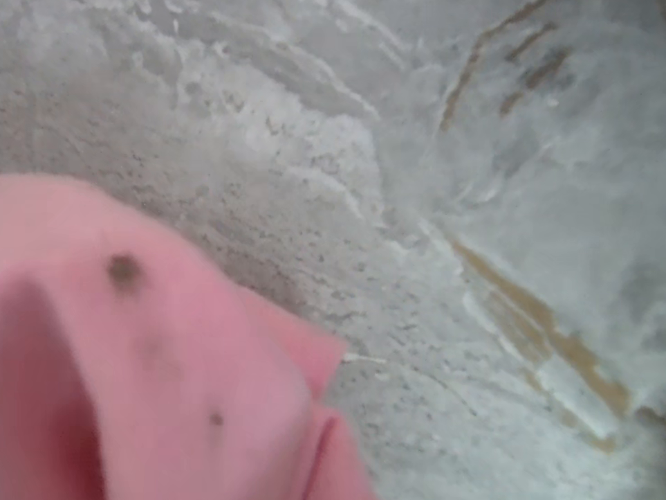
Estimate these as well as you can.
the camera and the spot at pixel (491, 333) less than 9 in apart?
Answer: yes
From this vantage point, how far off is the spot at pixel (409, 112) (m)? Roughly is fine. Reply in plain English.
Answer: The range from the camera to the spot at pixel (409, 112) is 0.11 m.
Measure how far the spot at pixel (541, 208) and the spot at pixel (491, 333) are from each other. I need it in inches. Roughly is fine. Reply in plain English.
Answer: Going straight from the spot at pixel (541, 208) to the spot at pixel (491, 333) covers 1 in.
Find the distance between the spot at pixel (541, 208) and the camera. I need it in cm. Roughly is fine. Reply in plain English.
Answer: The spot at pixel (541, 208) lies at roughly 11 cm from the camera.
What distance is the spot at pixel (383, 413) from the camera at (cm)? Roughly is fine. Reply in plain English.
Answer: Relative to the camera, the spot at pixel (383, 413) sits at a depth of 10 cm.
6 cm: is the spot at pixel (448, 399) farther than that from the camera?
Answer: yes
